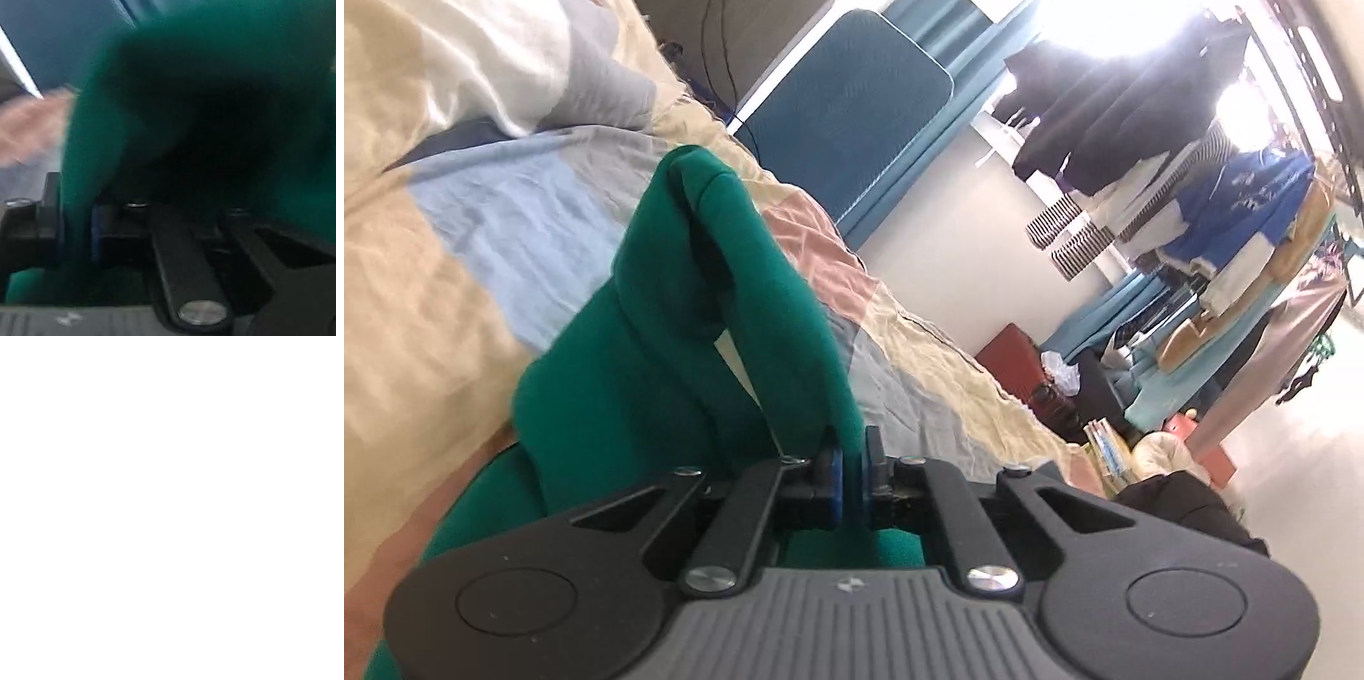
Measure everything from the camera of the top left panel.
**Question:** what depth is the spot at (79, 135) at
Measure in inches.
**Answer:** Approximately 4.2in.

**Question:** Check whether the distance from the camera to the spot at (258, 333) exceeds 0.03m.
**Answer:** Yep.

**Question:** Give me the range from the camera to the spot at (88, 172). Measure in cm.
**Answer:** Approximately 10.6cm.

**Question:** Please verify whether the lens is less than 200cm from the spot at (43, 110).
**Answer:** Yep.

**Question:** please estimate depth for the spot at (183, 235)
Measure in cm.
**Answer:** Approximately 8.7cm.

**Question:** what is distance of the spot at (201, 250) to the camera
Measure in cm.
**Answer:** Approximately 8.2cm.

